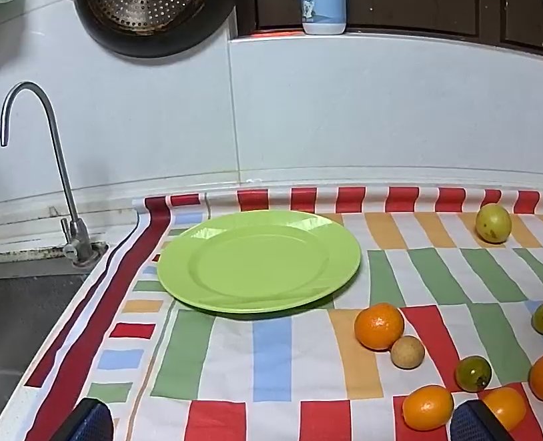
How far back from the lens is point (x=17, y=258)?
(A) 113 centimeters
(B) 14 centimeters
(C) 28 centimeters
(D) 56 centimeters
D
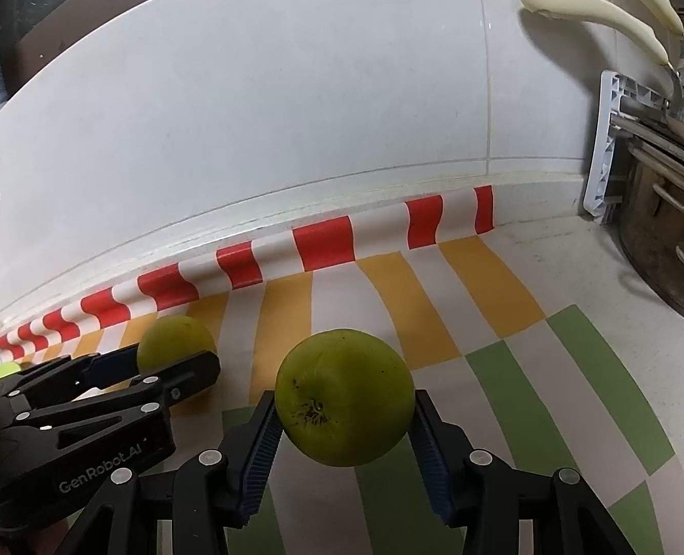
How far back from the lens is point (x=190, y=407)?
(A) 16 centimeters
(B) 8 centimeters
A
